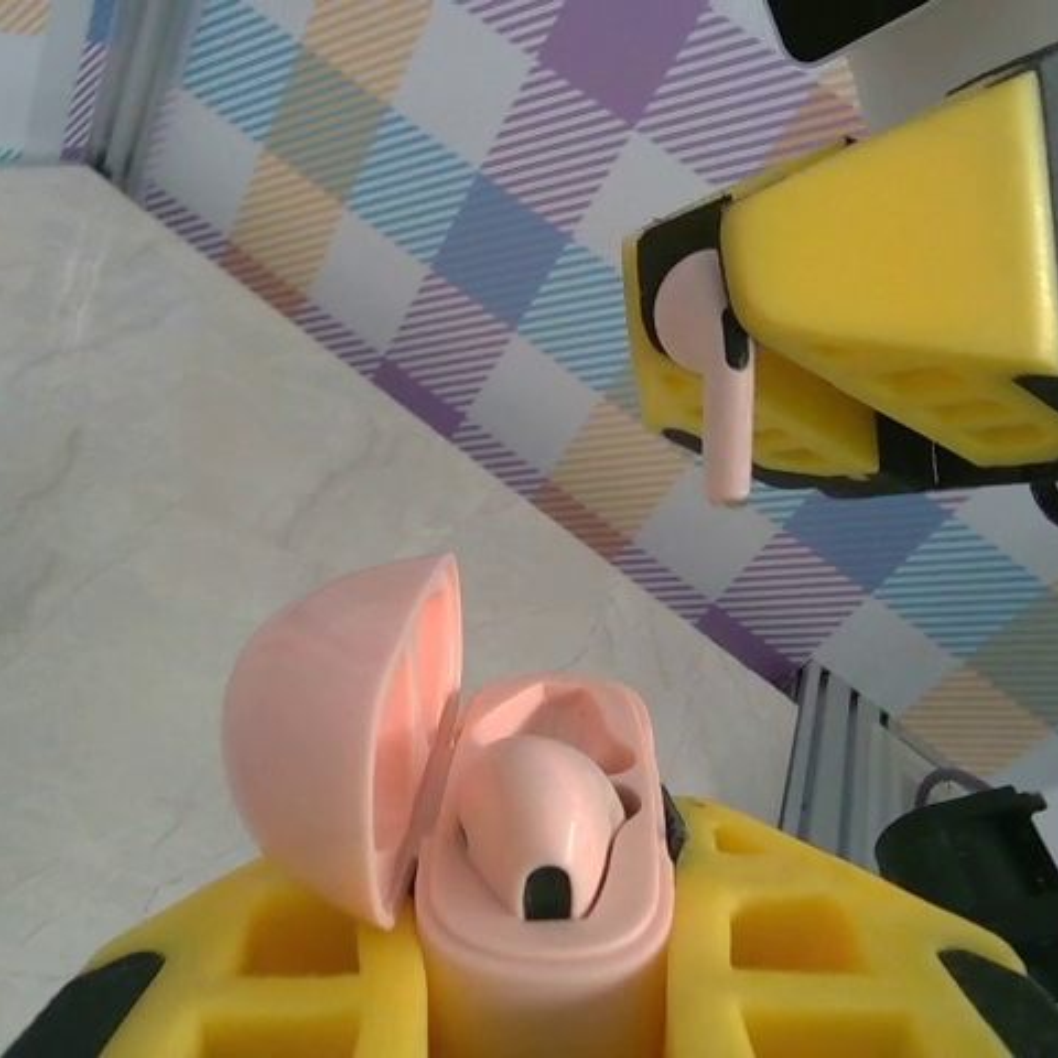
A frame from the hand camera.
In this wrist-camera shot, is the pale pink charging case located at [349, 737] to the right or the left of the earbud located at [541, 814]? left
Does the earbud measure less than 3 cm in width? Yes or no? yes
